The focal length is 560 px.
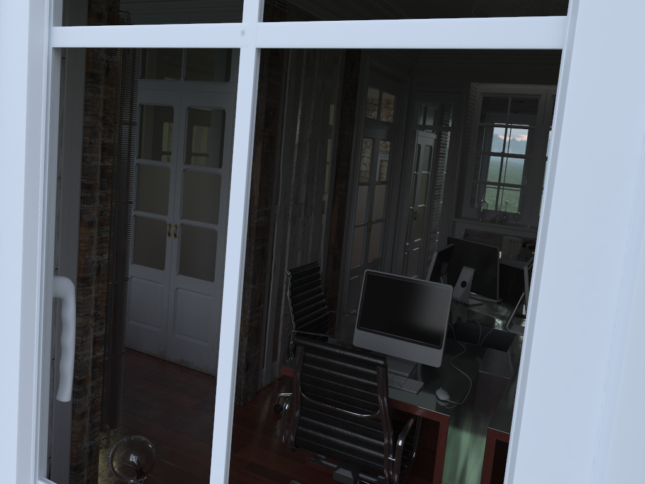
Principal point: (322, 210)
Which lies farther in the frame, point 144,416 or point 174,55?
point 174,55

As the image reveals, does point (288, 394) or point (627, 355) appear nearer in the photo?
point (627, 355)

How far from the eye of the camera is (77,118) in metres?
2.51

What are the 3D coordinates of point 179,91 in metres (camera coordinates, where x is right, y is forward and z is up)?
(-1.11, 4.33, 0.93)

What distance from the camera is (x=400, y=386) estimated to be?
106 inches

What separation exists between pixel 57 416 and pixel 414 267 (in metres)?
5.38

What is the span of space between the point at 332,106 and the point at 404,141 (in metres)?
4.76

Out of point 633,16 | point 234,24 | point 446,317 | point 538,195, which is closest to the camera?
point 633,16

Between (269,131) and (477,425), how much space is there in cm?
220

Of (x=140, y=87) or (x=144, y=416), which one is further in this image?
(x=140, y=87)

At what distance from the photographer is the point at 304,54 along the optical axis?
4.14 meters

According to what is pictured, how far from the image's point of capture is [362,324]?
3.00m

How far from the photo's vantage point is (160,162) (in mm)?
4478

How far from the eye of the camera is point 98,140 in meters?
2.62

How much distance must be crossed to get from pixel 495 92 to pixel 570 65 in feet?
20.0

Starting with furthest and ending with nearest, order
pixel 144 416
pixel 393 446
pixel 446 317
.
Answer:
pixel 144 416 → pixel 446 317 → pixel 393 446

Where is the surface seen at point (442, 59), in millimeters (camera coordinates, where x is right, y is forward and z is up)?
(1278, 5939, 1610)

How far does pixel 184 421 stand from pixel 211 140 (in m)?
2.00

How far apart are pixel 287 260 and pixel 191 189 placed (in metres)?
0.94

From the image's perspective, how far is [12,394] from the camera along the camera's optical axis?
0.67m

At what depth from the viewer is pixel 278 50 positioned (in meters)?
3.71

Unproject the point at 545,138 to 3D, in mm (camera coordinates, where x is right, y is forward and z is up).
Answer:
(2353, 5893, 759)

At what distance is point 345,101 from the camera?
480 cm
